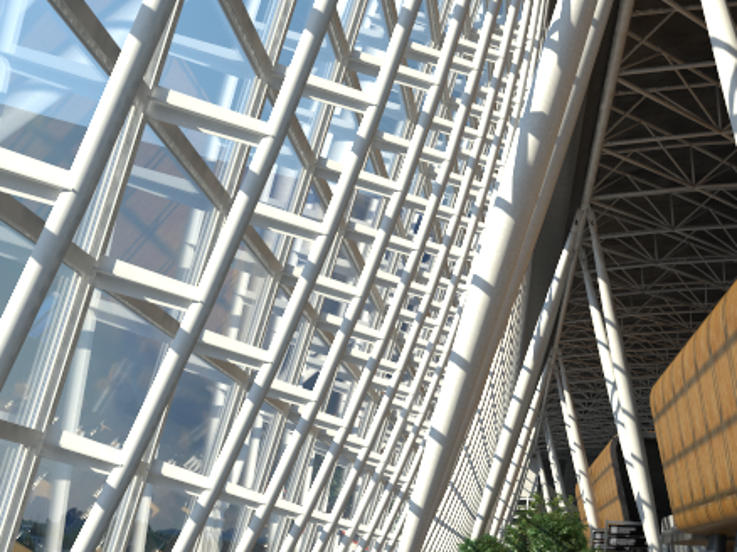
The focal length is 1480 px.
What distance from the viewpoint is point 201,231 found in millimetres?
12067

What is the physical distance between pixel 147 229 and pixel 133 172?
0.68 meters

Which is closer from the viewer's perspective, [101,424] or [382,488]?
[101,424]

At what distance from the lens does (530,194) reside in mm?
21440

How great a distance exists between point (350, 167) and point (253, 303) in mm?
2645

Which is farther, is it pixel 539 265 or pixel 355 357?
pixel 539 265

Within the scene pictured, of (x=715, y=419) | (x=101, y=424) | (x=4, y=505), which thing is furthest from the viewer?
(x=715, y=419)

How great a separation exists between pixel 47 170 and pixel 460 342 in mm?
14995

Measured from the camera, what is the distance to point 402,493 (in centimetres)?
2790

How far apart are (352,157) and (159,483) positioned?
3.05m

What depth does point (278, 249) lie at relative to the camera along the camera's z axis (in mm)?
15004

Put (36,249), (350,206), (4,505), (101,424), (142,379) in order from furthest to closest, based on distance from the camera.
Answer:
1. (350,206)
2. (142,379)
3. (101,424)
4. (4,505)
5. (36,249)

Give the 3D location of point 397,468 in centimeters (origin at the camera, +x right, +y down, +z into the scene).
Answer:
(48, 326, 2532)

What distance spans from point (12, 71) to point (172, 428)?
541cm

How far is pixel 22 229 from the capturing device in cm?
847

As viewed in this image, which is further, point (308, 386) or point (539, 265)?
point (539, 265)

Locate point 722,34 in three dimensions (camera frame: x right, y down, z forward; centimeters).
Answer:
(601, -405, 2583)

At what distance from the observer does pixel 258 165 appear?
31.5ft

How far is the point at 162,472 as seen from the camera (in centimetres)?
1208

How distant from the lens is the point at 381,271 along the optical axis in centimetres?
2053

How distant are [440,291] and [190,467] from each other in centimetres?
1783

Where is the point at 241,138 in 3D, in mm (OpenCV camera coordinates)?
(-779, -829, 9715)

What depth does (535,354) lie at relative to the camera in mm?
53470
